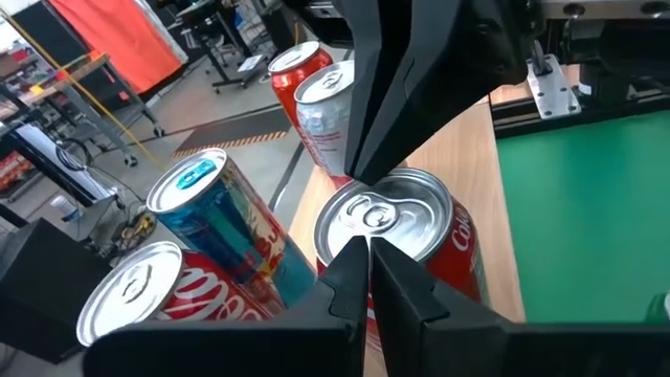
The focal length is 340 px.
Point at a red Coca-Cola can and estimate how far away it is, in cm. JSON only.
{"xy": [405, 209], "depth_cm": 13.2}
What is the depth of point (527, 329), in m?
0.034
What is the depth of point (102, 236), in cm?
262.2
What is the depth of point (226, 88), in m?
4.078
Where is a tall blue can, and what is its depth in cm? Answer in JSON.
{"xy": [205, 203], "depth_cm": 17.6}
